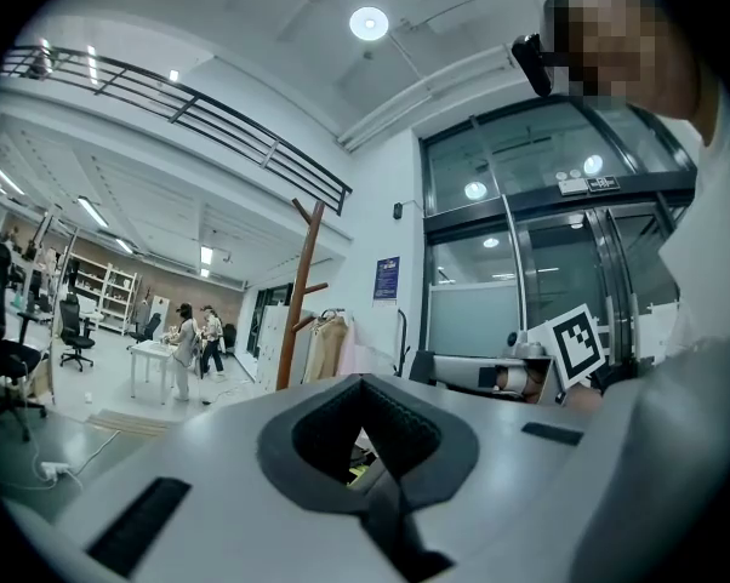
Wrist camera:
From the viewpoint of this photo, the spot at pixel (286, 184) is 1.927 m away.
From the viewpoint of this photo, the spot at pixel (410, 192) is 2.096 m away.
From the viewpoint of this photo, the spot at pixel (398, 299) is 1.835 m away.
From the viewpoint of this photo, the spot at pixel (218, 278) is 4.787 m away.
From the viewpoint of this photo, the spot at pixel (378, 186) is 2.529 m away.
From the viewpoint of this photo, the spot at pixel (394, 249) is 2.039 m away.
